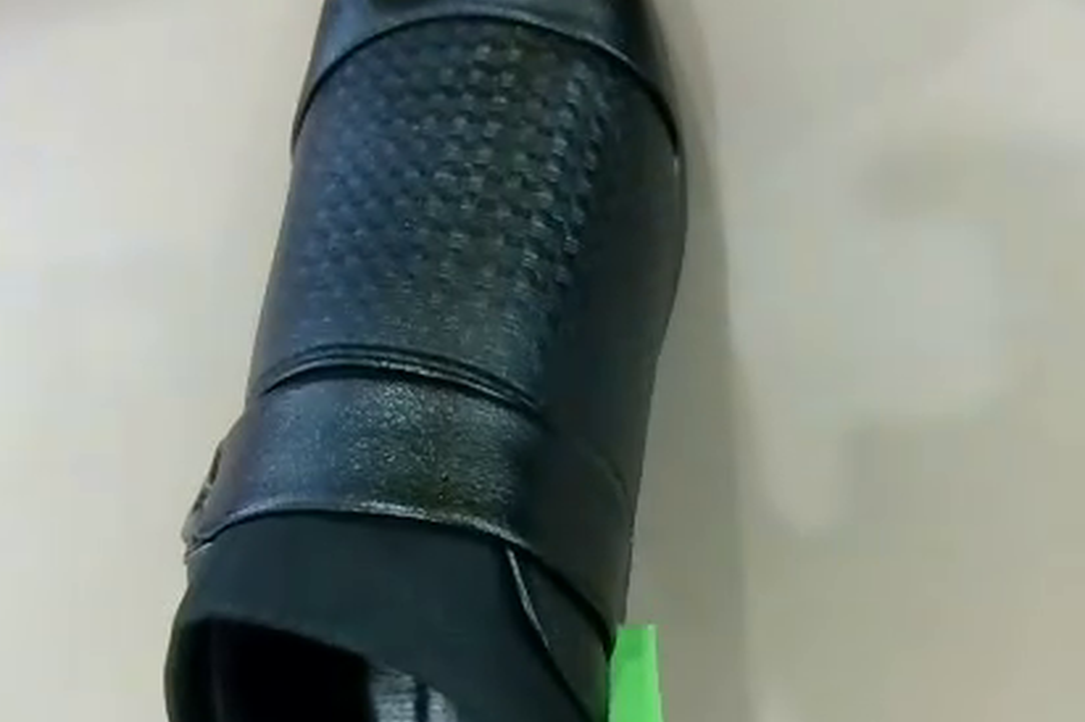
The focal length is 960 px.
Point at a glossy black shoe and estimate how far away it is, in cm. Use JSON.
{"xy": [412, 523], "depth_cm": 11.5}
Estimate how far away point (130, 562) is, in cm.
28.7
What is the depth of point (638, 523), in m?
0.225
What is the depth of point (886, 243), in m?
0.197
